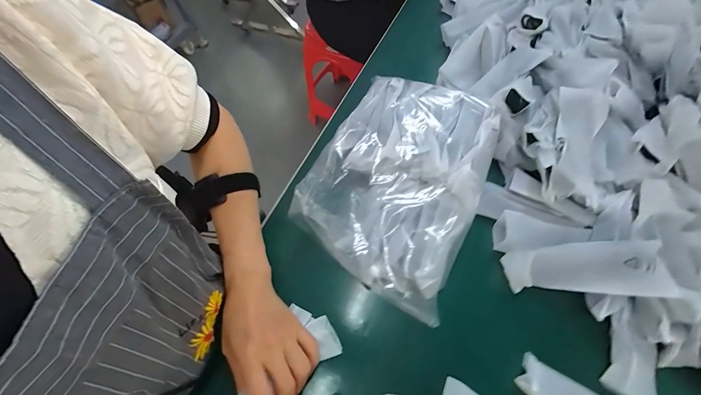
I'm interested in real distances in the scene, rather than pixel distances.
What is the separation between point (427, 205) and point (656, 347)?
279 mm

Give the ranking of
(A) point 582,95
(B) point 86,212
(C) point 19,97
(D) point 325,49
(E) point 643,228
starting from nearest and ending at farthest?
(C) point 19,97 < (B) point 86,212 < (E) point 643,228 < (A) point 582,95 < (D) point 325,49

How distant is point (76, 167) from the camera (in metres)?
0.18

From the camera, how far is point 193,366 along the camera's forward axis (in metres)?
0.28

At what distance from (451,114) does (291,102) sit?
70.16 inches

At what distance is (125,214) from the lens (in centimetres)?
20.1

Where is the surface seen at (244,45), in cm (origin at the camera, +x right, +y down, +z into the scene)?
(-70.7, -100.6, 197.8)

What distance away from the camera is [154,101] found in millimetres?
251

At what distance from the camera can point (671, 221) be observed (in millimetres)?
322

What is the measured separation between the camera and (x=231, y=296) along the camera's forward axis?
0.32 m

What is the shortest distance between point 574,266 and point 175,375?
417 mm

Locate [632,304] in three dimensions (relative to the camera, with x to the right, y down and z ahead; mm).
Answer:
(307, 116, 324)

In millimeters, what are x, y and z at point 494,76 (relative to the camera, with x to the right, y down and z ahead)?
(224, -188, 461)

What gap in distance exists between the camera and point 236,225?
0.34 meters

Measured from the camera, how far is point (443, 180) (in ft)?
1.21

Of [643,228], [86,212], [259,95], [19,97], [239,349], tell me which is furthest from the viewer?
[259,95]

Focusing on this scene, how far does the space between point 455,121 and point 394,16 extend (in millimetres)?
586

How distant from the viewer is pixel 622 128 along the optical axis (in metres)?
0.37

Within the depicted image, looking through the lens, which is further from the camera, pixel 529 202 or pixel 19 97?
pixel 529 202

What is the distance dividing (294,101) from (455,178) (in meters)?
1.81

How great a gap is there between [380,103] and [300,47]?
145.3cm

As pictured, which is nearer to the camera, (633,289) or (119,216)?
(119,216)

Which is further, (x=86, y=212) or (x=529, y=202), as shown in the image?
(x=529, y=202)
